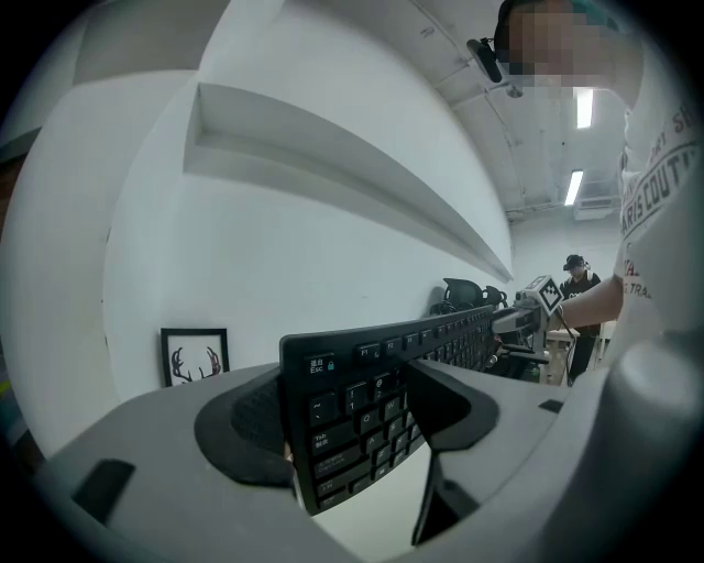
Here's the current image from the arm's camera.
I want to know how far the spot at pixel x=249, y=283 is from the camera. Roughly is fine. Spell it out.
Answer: Thirty-six centimetres.
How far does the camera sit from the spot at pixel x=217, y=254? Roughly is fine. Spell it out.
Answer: Thirty-two centimetres.
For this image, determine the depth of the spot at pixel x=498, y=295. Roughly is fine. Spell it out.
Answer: One hundred sixteen centimetres.
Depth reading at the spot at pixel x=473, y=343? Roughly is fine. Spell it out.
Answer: Eighteen centimetres.
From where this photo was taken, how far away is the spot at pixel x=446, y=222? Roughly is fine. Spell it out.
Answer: Eighty-seven centimetres.
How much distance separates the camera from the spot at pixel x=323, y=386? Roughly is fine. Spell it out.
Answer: Nine centimetres.
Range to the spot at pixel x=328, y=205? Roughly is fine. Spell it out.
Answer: Forty-nine centimetres.
